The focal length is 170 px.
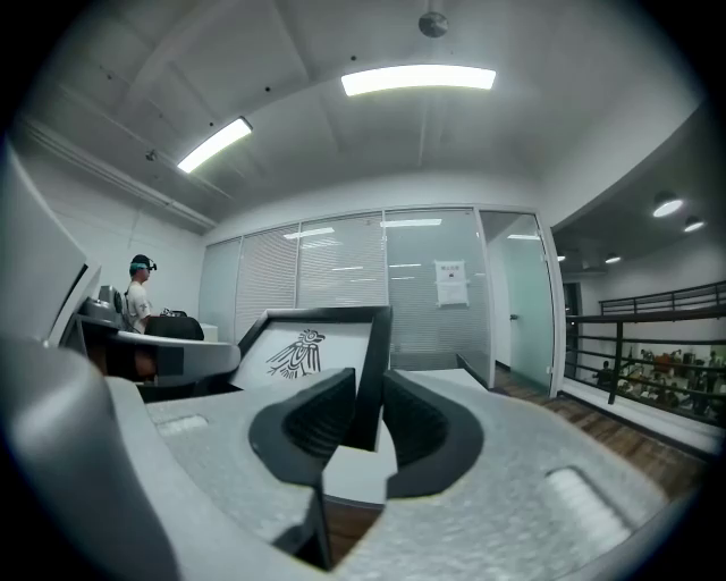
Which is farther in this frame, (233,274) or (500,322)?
(233,274)

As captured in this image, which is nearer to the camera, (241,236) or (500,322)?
(500,322)

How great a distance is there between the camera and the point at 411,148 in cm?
206.6

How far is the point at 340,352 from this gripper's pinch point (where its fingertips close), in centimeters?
4.2

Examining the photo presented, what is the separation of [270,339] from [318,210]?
2368 mm

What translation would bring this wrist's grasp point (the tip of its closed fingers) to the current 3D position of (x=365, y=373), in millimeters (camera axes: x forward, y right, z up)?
(5, 7, -8)

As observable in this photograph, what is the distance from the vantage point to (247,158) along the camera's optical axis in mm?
2186

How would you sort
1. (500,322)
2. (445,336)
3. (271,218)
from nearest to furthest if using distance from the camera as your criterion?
(445,336) → (500,322) → (271,218)

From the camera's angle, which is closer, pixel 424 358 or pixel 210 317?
pixel 424 358

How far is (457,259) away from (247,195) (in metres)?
3.501

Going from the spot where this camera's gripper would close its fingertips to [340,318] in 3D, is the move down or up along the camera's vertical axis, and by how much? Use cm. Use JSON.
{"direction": "up", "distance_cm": 2.0}

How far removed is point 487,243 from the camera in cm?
180.0

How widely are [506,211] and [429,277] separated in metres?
1.414

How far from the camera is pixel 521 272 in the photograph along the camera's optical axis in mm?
1693

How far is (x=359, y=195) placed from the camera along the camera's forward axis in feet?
6.939

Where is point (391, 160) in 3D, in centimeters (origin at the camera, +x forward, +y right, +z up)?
(209.9, 36.8, 176.8)

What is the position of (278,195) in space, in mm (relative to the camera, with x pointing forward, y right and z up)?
(2380, -1384, 1433)

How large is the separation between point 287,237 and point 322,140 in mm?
1626

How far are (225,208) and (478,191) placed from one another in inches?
168.53

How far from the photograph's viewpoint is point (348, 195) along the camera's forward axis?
2.142 m

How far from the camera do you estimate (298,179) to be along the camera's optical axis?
2346mm

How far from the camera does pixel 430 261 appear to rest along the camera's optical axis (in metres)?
1.845

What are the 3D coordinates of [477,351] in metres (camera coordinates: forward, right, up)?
(1.630, 1.217, -0.714)

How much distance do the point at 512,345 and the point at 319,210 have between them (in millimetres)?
3640

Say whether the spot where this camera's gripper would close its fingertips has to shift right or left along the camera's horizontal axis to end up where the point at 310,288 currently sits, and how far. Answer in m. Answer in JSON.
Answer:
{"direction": "left", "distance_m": 0.674}

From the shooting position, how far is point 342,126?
6.311 ft

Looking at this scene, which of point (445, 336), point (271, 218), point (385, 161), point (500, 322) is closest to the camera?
point (445, 336)
